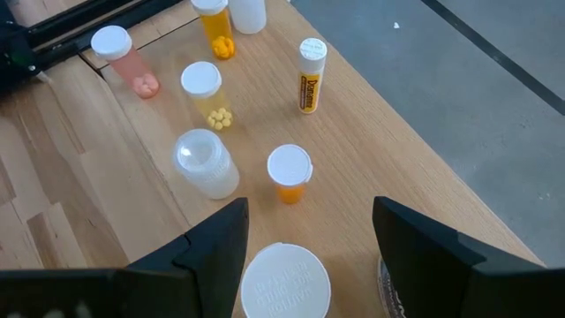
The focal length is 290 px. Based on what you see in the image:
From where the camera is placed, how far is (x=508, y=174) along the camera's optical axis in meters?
1.277

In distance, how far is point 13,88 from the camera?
1.428 ft

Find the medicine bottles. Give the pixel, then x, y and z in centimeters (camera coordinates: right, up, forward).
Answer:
(205, 91), at (-5.5, 4.5, 18.9)

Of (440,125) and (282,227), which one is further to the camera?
(440,125)

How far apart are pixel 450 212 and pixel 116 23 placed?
0.549m

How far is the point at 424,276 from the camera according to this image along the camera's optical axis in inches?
2.90

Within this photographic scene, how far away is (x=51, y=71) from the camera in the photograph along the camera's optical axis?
1.467 feet

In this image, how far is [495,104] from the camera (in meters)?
1.404

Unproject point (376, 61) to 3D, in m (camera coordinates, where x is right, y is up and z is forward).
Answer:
(0.460, 0.512, 1.486)

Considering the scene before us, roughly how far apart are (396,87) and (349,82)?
1.300 meters

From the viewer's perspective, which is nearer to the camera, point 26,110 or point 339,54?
point 339,54

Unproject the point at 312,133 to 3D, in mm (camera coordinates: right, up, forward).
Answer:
(21, 22, 245)

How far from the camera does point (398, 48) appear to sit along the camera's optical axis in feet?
4.986

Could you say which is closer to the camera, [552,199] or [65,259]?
[65,259]

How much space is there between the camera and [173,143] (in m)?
0.242

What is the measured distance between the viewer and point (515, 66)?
1.489 metres

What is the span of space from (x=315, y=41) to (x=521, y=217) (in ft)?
4.754

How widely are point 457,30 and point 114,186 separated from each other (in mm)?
1830

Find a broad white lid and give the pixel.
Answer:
[284,282]
